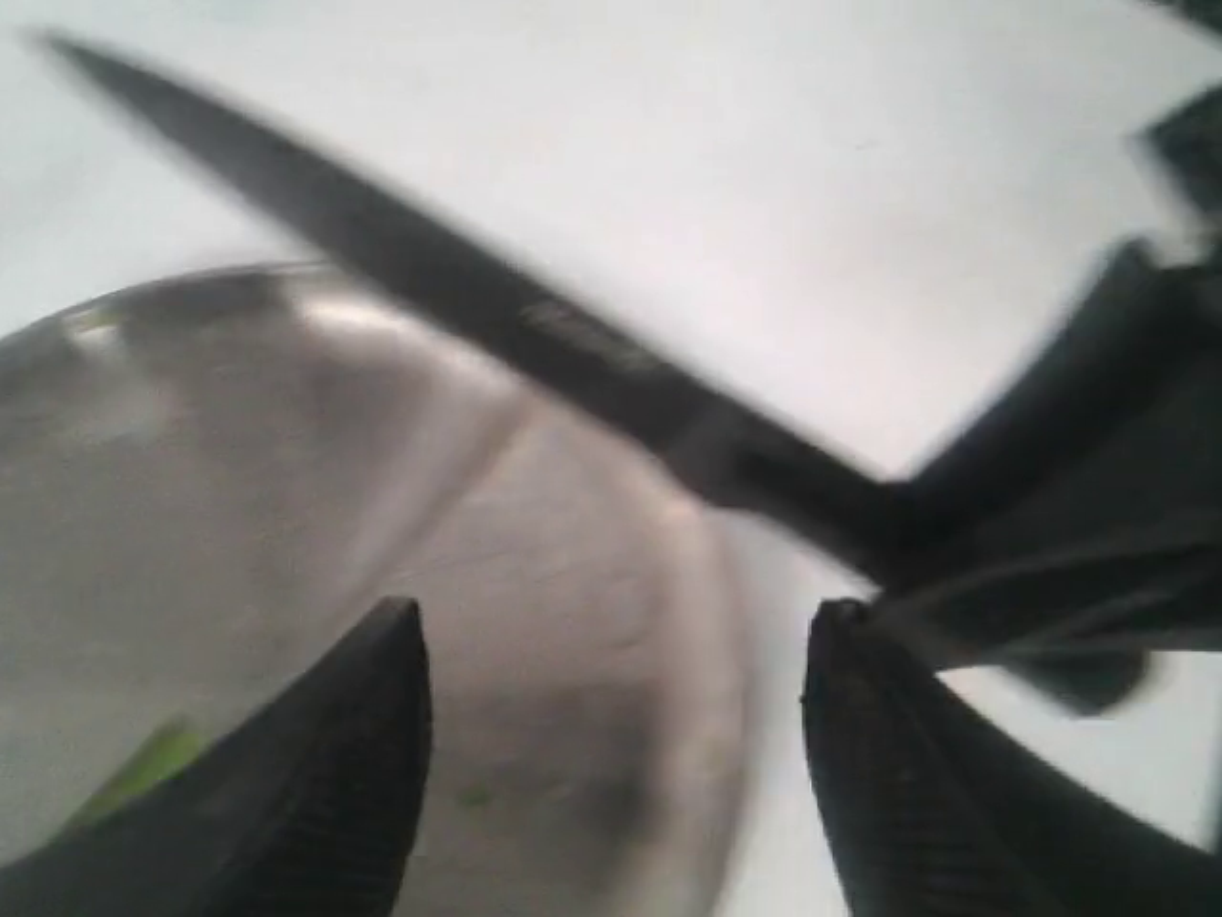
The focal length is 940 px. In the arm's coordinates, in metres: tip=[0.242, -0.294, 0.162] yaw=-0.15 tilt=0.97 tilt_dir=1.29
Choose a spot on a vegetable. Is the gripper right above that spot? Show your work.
Vegetable: at (142, 767)
Spot straight below the gripper: (504, 868)
Gap right in the image ≈ -0.091 m
Gap up in the image ≈ 0.020 m
Image right, in the arm's axes = (cos(yaw), sin(yaw)) = (cos(-0.15), sin(-0.15)) = (0.989, -0.149)
Image up, in the arm's axes = (-sin(yaw), cos(yaw)) = (0.149, 0.989)
Move = gap right × image right + gap up × image up = -0.091 × (0.989, -0.149) + 0.020 × (0.149, 0.989) = (-0.087, 0.033) m
Goal = tip + move = (0.242, -0.294) + (-0.087, 0.033) = (0.155, -0.261) m
Length of the move = √((-0.087)² + 0.033²) = 0.093 m
Lined up (within 0.02 m)? 0.093 ≥ 0.02, so no
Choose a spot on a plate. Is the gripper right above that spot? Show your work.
Plate: at (571, 556)
Spot straight below the gripper: (504, 868)
Gap right in the image ≈ 0.014 m
Gap up in the image ≈ 0.086 m
Image right, in the arm's axes = (cos(yaw), sin(yaw)) = (cos(-0.15), sin(-0.15)) = (0.989, -0.149)
Image up, in the arm's axes = (-sin(yaw), cos(yaw)) = (0.149, 0.989)
Move = gap right × image right + gap up × image up = 0.014 × (0.989, -0.149) + 0.086 × (0.149, 0.989) = (0.027, 0.083) m
Goal = tip + move = (0.242, -0.294) + (0.027, 0.083) = (0.269, -0.211) m
Length of the move = √(0.027² + 0.083²) = 0.087 m
Lined up (within 0.02 m)? 0.087 ≥ 0.02, so no
